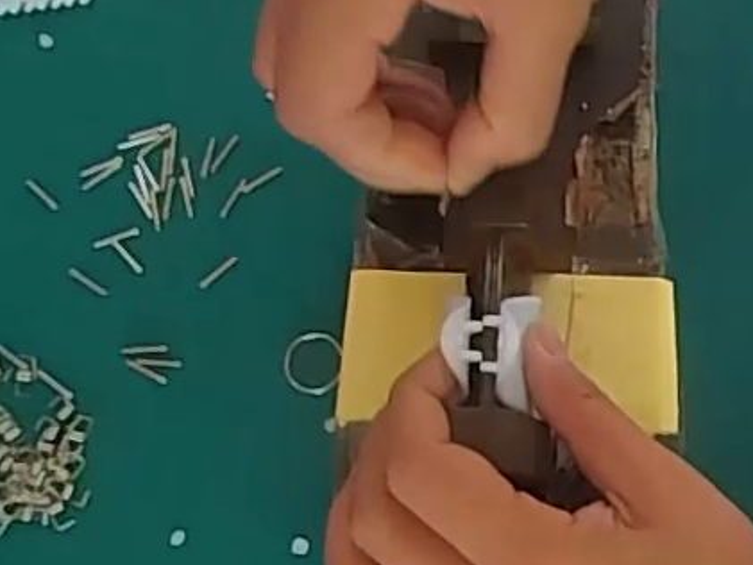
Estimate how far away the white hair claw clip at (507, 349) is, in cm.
29.3
